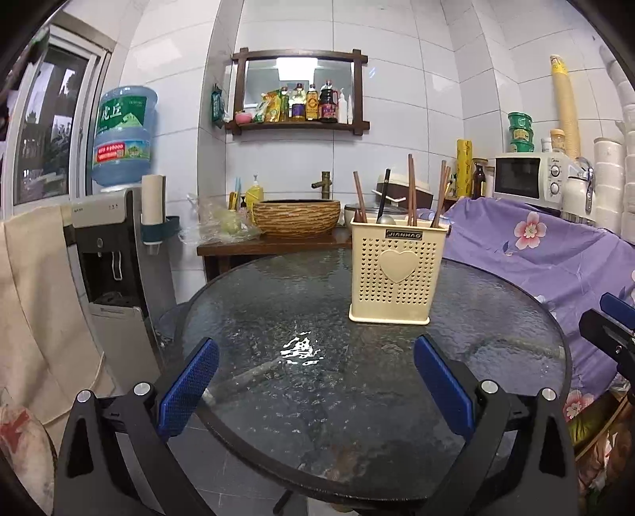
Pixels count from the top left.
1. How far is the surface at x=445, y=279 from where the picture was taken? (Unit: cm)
Roughly 55.5 cm
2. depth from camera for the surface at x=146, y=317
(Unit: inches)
Roughly 28.3 in
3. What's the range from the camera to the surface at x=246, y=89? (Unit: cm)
Roughly 107.5 cm
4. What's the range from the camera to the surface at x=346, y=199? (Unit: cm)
Roughly 131.7 cm
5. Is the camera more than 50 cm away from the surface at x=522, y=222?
Yep
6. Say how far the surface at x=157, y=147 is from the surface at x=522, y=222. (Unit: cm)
Roughly 153.5 cm
